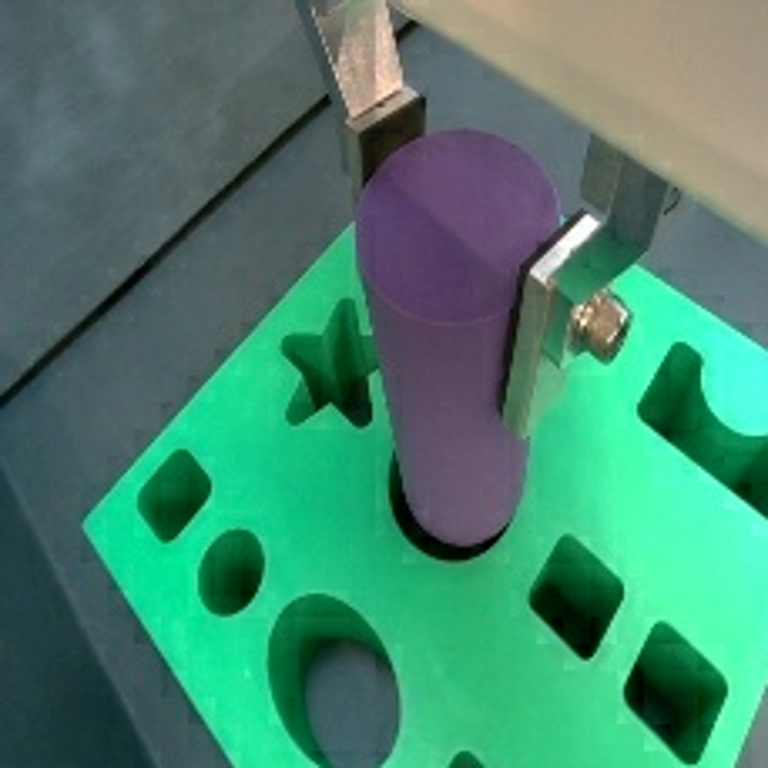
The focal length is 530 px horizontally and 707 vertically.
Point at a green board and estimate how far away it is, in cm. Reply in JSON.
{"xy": [605, 669], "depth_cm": 17.8}
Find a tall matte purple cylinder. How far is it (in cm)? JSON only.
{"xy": [447, 226], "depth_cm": 12.3}
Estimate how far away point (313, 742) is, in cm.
21.3
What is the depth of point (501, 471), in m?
0.159
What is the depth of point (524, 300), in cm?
11.1
